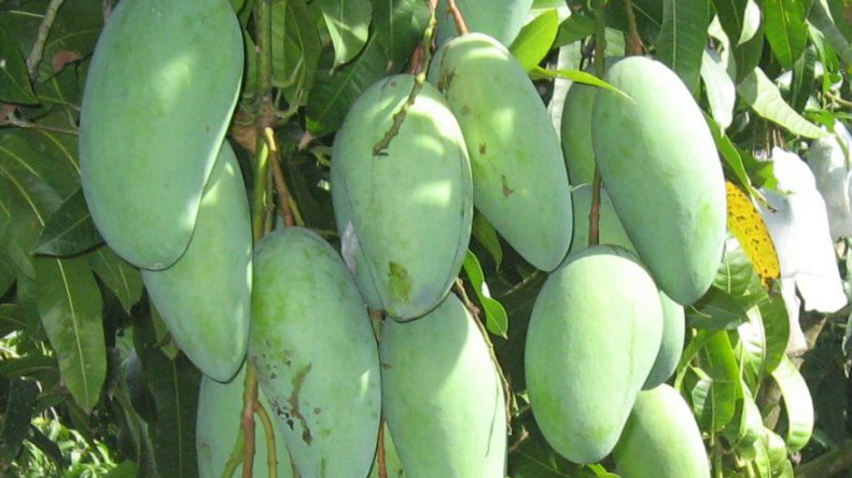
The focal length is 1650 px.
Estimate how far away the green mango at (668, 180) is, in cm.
95.1
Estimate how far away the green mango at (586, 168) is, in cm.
101.5
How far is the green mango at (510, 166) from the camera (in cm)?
87.0
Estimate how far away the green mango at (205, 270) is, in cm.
80.7
